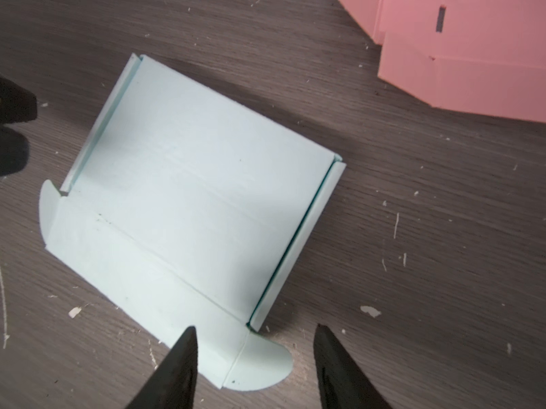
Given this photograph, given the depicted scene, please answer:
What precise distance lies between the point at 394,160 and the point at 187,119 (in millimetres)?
143

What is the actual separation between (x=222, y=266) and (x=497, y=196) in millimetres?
182

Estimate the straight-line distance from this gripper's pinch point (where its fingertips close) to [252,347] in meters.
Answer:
0.037

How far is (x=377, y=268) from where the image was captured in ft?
0.530

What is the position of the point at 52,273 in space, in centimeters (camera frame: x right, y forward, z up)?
(-18.8, 18.1, -5.5)

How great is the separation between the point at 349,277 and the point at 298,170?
82 millimetres

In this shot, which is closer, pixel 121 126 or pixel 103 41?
pixel 121 126

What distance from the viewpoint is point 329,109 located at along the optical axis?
0.176 m

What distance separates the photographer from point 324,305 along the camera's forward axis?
16.2cm

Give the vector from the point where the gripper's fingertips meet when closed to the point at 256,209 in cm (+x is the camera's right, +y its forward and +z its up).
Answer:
(-0.3, 3.8, 4.8)

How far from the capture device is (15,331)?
0.179 m

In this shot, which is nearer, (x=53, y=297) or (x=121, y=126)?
(x=121, y=126)

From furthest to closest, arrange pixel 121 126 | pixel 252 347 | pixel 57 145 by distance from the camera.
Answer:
pixel 57 145 > pixel 121 126 > pixel 252 347

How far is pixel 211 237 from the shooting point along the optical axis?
0.131 m

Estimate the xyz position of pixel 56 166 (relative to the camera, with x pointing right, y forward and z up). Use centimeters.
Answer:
(-19.3, 19.1, 3.2)

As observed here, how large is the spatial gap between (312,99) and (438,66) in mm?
87

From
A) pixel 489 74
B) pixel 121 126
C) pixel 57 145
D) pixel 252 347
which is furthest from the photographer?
pixel 57 145

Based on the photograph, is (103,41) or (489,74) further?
(103,41)

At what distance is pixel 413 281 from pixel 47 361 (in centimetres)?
28.7

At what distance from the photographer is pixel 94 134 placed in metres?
0.143

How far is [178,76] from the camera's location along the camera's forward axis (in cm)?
14.5

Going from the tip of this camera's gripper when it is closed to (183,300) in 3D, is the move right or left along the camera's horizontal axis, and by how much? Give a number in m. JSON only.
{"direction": "left", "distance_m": 0.044}

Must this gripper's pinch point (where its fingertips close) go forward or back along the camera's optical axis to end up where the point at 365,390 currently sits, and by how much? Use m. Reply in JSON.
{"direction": "back", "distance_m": 0.031}

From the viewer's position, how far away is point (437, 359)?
6.02 inches

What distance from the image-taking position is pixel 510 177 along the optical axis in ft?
0.529

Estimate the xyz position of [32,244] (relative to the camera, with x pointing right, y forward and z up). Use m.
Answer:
(-0.210, 0.185, -0.033)

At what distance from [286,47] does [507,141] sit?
166mm
